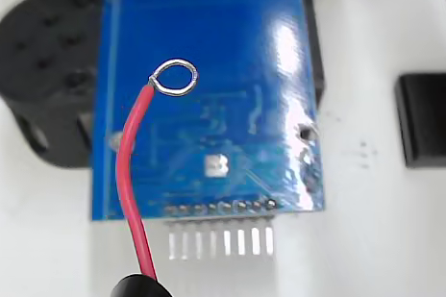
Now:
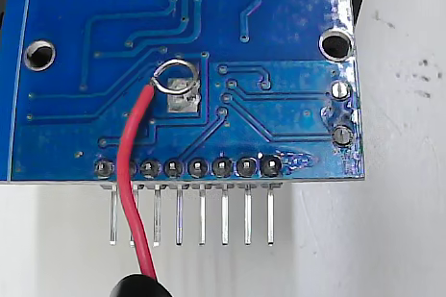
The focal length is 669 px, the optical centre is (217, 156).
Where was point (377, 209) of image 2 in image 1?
[334, 245]
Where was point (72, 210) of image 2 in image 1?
[121, 254]
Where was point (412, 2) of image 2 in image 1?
[354, 102]
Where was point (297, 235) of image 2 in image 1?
[280, 264]
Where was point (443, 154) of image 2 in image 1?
[378, 206]
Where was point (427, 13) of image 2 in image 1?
[364, 109]
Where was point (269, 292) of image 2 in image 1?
out of view
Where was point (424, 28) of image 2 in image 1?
[362, 120]
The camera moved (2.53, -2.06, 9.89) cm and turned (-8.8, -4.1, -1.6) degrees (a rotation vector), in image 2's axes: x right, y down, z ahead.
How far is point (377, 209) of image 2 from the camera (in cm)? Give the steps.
Same point in image 1: (334, 245)
Lens distortion: too large to triangulate
Depth by eye ≈ 21.3 cm
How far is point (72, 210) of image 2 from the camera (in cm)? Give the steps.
Same point in image 1: (121, 254)
Lens distortion: small
With the camera's turn undone = (121, 254) rotated by (8.8, 4.1, 1.6) degrees = (169, 148)
Disparity in x = 169 - 72 = 97 px
Pixels from centre = 169 - 217 = -48 px
Depth = (focal length × move right - pixels from centre × move ahead) / disparity = (669 × 2.53 - (-48) × 9.89) / 97 = (1692.57 - (-474.72)) / 97 = 2167.29 / 97 = 22.3 cm
